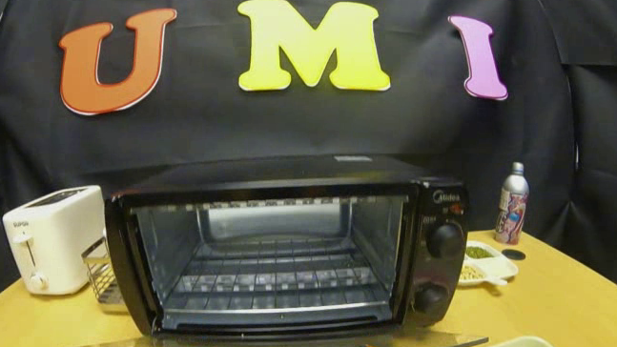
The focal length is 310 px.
Work out whether the spot at pixel (97, 215) or the spot at pixel (388, 143) is the more distant one.
Answer:
The spot at pixel (388, 143)
Depth of the spot at pixel (290, 230) from the viewer?
Answer:
~45.0 cm
How far away does the spot at pixel (521, 198) sit from the point where this was shot?
Answer:
~47.5 cm
Figure out whether the spot at pixel (245, 318) or the spot at pixel (182, 127) is nearer the camera.
Answer:
The spot at pixel (245, 318)
Estimate the distance from the camera to the spot at pixel (126, 142).
Answer:
~55.2 cm
Measure the straight-line distance from the spot at pixel (97, 215) to the spot at pixel (126, 142).
Answer:
~19.1 cm
